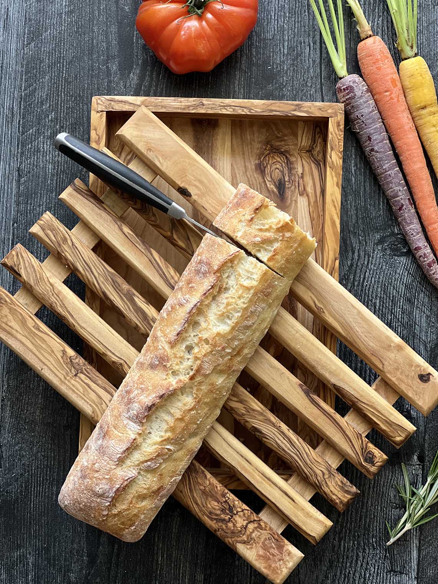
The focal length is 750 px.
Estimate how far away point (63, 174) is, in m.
0.71
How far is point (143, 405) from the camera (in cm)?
60.4
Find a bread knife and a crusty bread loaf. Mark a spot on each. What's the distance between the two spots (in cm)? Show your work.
Bread knife: pixel (120, 177), depth ≈ 64.1 cm
Crusty bread loaf: pixel (173, 389), depth ≈ 60.4 cm
Difference across the image ≈ 18.3 cm
Depth difference = 64.1 − 60.4 = 3.7 cm
Distance = √(difference across the image² + depth difference²) = √(18.3² + 3.7²) = 18.7 cm
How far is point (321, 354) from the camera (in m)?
0.65
